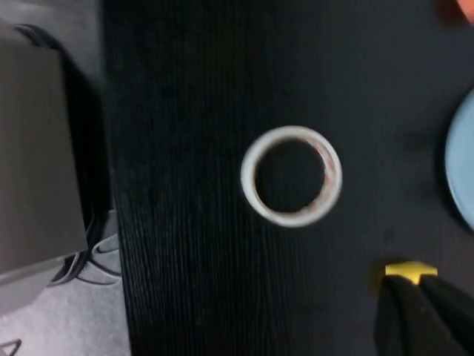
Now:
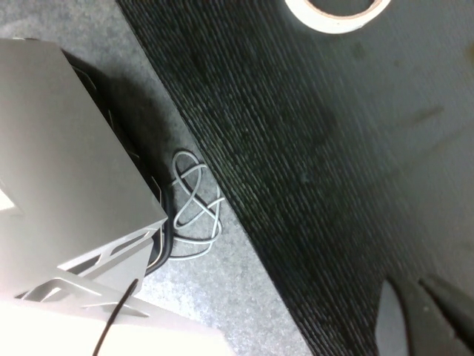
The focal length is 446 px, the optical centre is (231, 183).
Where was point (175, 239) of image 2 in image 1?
[88, 263]
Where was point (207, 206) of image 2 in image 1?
hidden
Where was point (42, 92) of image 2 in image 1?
[23, 96]
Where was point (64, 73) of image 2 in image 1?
[53, 79]
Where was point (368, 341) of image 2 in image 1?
out of view
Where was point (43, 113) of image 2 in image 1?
[14, 118]
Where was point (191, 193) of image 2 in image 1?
hidden
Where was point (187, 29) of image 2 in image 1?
[156, 169]
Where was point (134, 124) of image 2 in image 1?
[98, 145]
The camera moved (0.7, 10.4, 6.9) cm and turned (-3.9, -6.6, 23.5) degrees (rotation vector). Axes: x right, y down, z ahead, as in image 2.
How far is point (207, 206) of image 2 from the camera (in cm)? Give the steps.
Match in image 1: hidden, so can't triangulate
Depth by eye ~ 137.4 cm
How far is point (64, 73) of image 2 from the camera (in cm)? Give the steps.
Match in image 1: (53, 79)
Lens distortion: small
Corrected for the turn = (53, 79) rotated by (3.9, 6.6, -23.5) degrees = (76, 120)
Parallax in y = 120 - 73 = 47 px
Pixels from centre = 120 - 183 = -63 px
Depth = (focal length * move down - pixels from centre * move ahead) / parallax = (446 * 10.4 - (-63) * 6.9) / 47 = (4638.4 - (-434.7)) / 47 = 5073.1 / 47 = 107.9 cm
